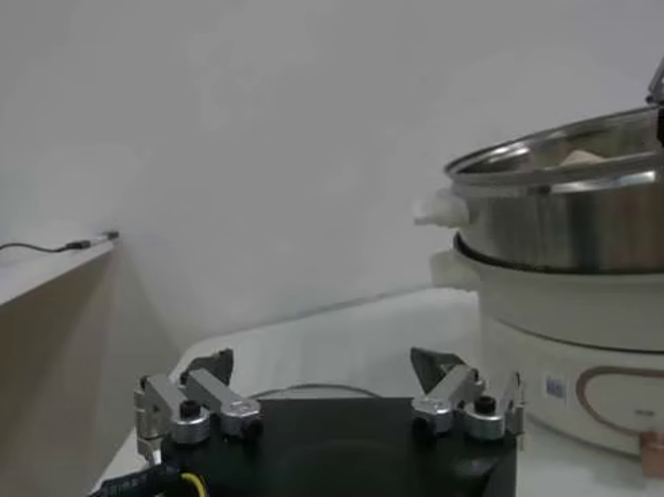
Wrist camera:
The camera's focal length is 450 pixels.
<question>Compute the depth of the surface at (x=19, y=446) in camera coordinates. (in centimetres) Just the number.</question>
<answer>81.9</answer>
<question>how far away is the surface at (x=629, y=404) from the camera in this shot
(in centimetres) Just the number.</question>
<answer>31.1</answer>
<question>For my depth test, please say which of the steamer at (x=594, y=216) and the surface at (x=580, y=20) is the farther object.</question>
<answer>surface at (x=580, y=20)</answer>
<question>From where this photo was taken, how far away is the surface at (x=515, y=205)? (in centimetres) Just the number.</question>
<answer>31.9</answer>
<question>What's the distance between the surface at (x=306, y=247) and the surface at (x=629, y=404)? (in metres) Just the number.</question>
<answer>0.499</answer>
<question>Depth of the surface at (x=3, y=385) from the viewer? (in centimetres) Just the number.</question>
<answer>78.8</answer>
